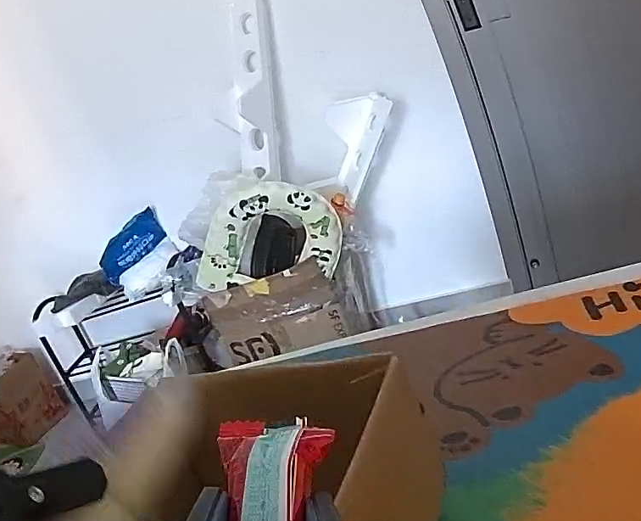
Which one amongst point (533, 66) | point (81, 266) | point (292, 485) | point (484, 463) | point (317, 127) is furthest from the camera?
point (81, 266)

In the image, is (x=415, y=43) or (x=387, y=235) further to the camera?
(x=387, y=235)

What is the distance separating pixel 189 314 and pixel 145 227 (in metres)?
0.325

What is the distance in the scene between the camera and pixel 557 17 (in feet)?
5.349

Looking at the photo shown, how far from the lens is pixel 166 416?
342 mm

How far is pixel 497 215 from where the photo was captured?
6.157 feet

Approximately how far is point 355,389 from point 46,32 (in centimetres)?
200.6

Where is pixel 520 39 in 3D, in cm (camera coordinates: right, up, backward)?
(57.0, 64.0, -167.4)

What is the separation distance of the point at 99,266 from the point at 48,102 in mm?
618

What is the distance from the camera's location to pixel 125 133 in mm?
1978

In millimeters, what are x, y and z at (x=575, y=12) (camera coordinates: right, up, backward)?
(728, 724, -1613)

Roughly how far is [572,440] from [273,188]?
52.66 inches

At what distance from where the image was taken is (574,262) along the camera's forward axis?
1.888 m

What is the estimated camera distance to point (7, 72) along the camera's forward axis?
195.5cm

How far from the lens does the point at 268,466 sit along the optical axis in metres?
0.125

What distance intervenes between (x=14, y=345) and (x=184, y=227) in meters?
1.180

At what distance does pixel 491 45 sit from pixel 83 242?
1.507m

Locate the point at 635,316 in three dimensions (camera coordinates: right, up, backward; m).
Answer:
(0.235, -0.034, -0.429)

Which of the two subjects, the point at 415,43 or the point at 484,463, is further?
the point at 415,43

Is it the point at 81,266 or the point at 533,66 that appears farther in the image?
the point at 81,266

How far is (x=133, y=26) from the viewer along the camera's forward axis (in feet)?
6.021

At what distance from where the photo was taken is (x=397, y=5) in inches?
66.81

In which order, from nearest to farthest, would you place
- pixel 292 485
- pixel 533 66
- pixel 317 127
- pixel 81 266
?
pixel 292 485
pixel 533 66
pixel 317 127
pixel 81 266
